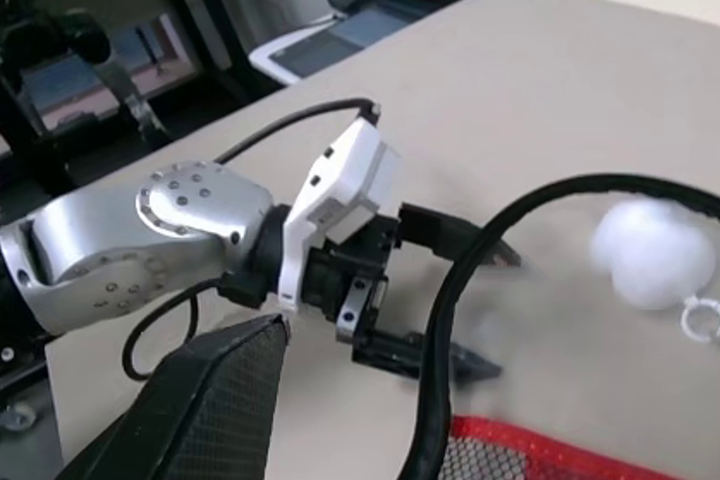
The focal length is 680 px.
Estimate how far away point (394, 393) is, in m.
0.362
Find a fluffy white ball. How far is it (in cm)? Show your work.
Location: (658, 258)
Edges: (609, 214), (694, 294)
Size in pixels = √((694 - 609)² + (294 - 214)²) = 117 px
True size ≈ 5.9 cm
Distance from the camera = focal length × true size / size in pixels = 680 × 5.9 / 117 = 34.3 cm
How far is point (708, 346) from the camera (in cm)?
32.3
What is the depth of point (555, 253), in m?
0.396
